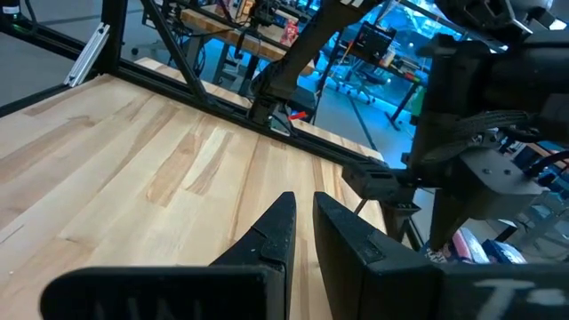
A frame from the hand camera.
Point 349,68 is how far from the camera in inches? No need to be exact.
169 inches.
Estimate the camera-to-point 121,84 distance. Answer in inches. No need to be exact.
26 inches.
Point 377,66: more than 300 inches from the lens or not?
No.
